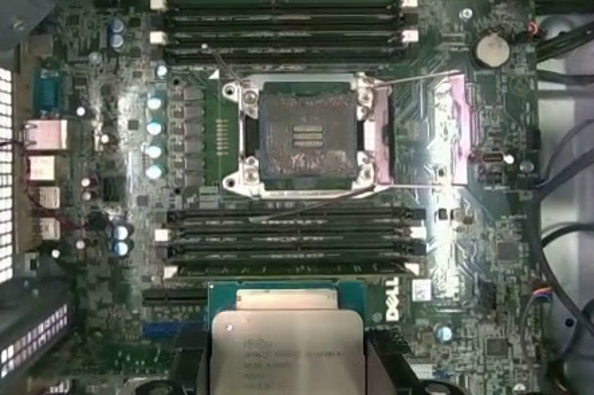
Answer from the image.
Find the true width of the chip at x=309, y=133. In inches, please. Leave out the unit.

2.3

